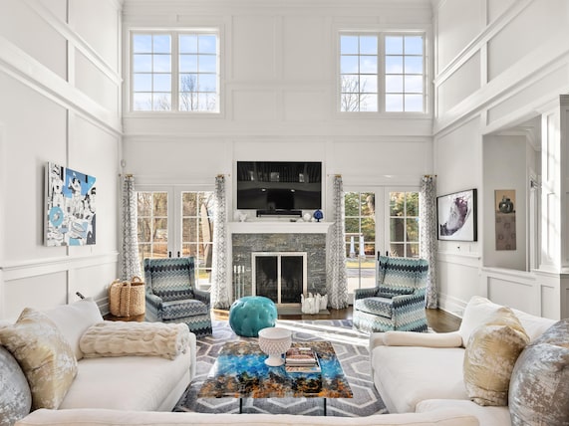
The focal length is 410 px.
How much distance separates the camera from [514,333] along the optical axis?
1959 millimetres

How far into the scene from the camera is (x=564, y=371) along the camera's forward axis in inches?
62.8

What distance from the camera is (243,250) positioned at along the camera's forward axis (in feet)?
21.8

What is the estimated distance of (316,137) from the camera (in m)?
6.82

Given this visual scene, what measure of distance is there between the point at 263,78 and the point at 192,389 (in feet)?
16.8

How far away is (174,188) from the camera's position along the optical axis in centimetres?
683

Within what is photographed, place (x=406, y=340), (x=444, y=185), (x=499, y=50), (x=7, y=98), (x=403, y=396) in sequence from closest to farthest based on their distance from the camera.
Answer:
(x=403, y=396) → (x=406, y=340) → (x=7, y=98) → (x=499, y=50) → (x=444, y=185)

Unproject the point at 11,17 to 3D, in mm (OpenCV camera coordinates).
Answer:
(-2675, -1918, 3942)

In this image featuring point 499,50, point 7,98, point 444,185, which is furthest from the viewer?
point 444,185

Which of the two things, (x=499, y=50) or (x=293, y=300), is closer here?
(x=499, y=50)

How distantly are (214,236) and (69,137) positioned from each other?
2558 millimetres

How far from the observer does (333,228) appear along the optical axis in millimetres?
6734

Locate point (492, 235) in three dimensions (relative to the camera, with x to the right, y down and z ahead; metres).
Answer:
(2.71, 0.29, 5.33)

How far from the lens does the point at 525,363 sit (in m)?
1.78

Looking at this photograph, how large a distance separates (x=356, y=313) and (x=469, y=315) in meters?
2.28

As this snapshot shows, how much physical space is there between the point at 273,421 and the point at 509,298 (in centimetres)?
452

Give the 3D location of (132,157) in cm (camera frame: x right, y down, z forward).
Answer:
(-257, -93, 681)

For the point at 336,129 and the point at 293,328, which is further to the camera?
the point at 336,129

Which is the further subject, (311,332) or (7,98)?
(311,332)

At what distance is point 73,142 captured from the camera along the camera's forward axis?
524 centimetres

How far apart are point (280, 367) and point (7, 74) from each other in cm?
377

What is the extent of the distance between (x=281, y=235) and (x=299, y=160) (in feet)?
4.24

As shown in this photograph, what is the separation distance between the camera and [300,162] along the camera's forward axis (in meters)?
6.82
